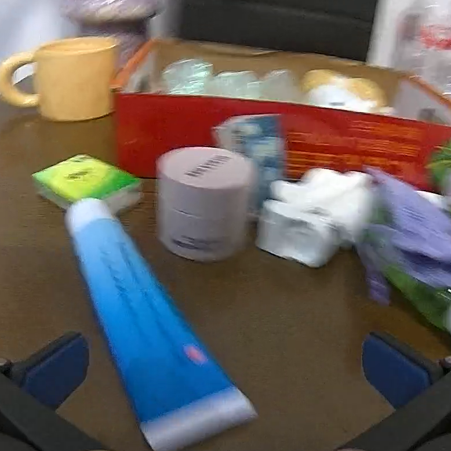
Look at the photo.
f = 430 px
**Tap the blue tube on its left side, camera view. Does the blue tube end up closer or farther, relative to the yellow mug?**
Farther

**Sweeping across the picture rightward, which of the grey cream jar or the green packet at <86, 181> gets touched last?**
The grey cream jar

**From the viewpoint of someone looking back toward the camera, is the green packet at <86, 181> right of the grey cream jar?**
Yes

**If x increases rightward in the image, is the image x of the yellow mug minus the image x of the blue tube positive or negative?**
Negative

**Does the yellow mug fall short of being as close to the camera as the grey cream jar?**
Yes

